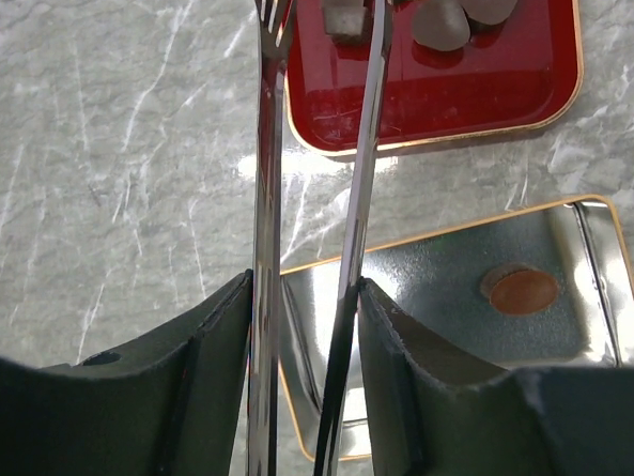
depth at the surface at (483, 328) - 26.1 centimetres.
the surface at (33, 168) distance to camera - 33.4 centimetres.
3D dist the surface at (12, 48) to the surface at (33, 168) - 9.5 centimetres.
estimated depth of the surface at (158, 118) - 30.5 centimetres.
camera depth of the surface at (529, 34) - 24.2 centimetres.
